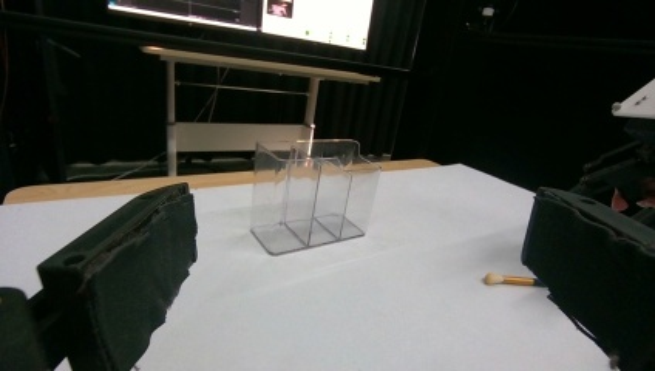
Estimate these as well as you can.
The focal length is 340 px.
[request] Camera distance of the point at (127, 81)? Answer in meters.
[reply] I'd estimate 1.851 m.
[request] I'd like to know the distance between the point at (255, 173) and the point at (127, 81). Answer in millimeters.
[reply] Best guess: 1917 mm.
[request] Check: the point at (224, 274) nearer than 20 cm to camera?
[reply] no
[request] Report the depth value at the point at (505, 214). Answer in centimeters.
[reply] Approximately 54.0 cm.
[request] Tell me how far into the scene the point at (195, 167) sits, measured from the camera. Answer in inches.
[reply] The point at (195, 167) sits about 83.6 in away.
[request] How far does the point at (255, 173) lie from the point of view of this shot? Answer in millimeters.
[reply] That's 345 mm.
